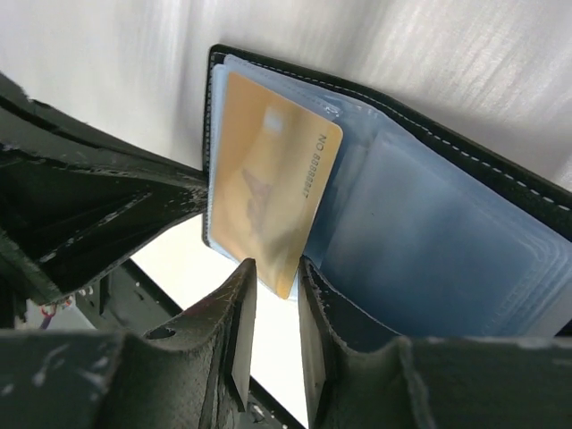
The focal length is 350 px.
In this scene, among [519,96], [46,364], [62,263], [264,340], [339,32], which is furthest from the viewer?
[264,340]

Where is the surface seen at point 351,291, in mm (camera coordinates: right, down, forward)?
(25, 28, 134)

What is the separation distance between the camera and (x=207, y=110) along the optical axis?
0.150 m

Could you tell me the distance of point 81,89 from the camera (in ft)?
0.717

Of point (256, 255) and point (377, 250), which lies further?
point (256, 255)

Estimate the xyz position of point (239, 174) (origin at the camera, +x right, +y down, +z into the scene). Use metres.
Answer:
(-0.020, -0.018, 0.148)

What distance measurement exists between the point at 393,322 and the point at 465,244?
0.038 metres

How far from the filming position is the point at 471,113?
4.05 inches

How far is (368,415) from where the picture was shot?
0.133 feet

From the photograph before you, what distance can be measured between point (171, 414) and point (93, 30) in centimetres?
21.8

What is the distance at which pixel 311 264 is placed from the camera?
0.132 metres

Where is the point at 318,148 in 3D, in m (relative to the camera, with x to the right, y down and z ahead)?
(0.011, -0.023, 0.119)

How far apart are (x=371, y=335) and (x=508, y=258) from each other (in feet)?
0.191

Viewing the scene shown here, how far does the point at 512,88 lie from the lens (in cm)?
9.5

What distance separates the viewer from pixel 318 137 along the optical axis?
0.117 m

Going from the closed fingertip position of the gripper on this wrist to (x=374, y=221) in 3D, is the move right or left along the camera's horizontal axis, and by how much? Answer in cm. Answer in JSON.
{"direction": "right", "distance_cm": 3.4}

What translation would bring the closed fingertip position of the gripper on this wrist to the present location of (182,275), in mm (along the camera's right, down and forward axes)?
(-64, 18, 80)

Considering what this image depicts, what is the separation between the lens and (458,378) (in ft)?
0.103

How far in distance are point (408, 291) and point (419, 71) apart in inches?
2.89

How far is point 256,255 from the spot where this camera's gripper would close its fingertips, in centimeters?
1.5

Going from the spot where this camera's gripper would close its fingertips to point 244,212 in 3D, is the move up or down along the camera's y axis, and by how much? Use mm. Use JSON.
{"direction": "up", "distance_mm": 22}

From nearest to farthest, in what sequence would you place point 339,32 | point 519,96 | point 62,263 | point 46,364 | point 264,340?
point 46,364
point 519,96
point 339,32
point 62,263
point 264,340

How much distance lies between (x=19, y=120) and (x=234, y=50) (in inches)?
3.16

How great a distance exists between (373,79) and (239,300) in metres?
0.083

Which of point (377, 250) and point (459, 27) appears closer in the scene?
point (459, 27)

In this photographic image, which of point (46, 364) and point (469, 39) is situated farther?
point (469, 39)

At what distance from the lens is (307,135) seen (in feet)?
0.393
